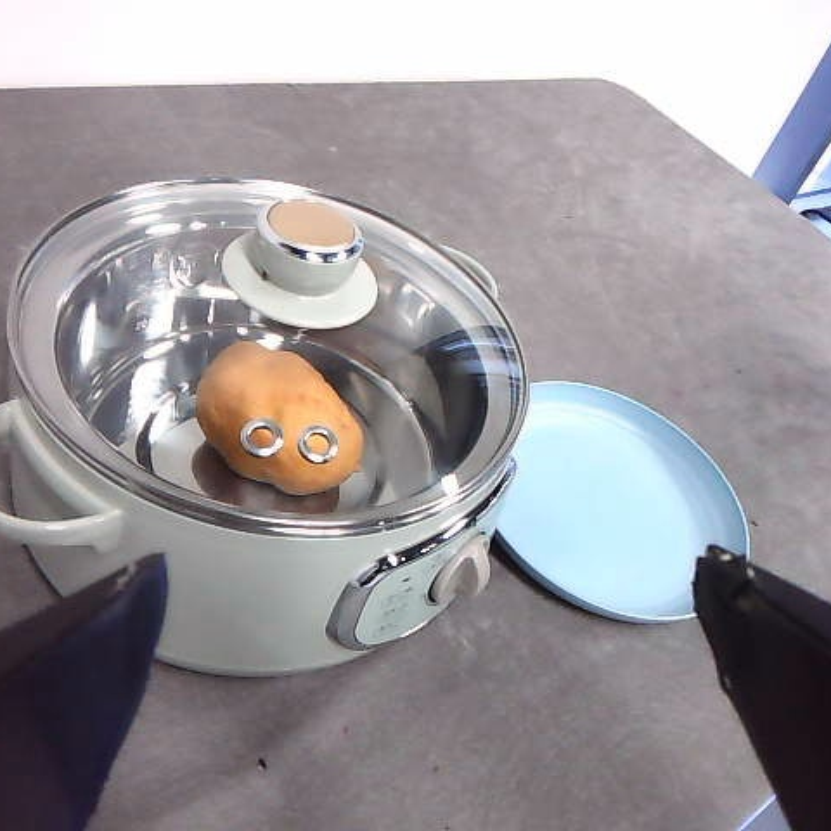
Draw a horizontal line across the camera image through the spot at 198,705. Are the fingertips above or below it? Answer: Above.
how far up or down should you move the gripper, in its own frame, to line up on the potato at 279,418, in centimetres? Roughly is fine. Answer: 6 centimetres down.
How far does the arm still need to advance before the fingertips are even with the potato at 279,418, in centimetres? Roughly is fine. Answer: About 24 centimetres.
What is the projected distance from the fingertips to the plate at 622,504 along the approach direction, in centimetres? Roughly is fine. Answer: About 38 centimetres.
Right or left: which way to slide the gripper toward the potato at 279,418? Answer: Left.
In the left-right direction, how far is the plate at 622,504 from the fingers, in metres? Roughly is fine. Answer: 0.13 metres right.
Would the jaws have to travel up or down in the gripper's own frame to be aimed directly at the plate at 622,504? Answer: Down.
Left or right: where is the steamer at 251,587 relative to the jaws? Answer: Left.
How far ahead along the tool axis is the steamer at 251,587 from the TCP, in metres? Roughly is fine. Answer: About 0.16 metres.
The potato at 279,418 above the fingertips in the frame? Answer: Yes.
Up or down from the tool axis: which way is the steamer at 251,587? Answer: Down.
